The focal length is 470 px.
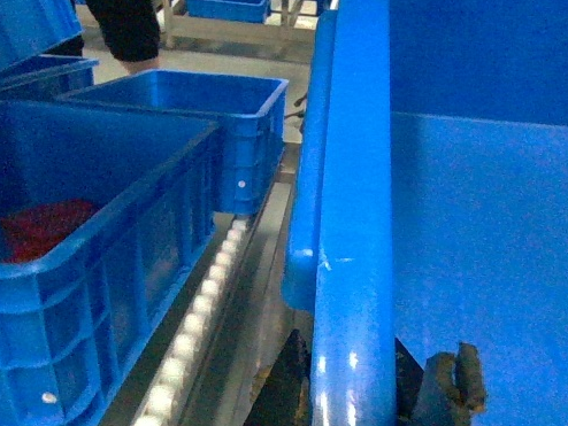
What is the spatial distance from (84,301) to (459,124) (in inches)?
11.40

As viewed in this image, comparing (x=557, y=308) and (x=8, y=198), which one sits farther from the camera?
(x=8, y=198)

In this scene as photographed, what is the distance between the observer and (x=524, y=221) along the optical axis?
28.4 cm

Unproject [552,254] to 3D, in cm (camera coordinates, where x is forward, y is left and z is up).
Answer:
(27.2, -16.1, -2.5)

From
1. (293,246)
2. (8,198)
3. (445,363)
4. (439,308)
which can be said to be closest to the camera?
(445,363)

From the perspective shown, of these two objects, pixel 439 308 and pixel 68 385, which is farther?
pixel 68 385

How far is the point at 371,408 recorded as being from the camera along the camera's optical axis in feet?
0.238

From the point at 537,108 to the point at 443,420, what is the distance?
0.311m

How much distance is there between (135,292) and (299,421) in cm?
38.7

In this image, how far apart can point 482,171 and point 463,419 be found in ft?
0.873

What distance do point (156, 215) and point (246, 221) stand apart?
29.8 centimetres

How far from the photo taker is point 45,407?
32.9 cm

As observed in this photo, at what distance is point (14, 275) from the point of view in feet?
0.887

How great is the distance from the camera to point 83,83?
1.026m

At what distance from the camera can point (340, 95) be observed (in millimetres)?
119

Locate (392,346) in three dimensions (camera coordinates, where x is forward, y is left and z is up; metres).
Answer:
(0.081, -0.019, -0.024)

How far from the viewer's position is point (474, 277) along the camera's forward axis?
26.3cm

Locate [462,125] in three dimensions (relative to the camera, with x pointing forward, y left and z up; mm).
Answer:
(325, -125, 61)

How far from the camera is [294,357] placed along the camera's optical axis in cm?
8.0

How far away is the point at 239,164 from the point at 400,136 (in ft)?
1.398

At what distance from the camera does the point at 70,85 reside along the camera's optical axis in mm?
990

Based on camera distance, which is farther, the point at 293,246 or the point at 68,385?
the point at 68,385

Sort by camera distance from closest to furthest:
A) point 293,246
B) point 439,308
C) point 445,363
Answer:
point 445,363
point 293,246
point 439,308
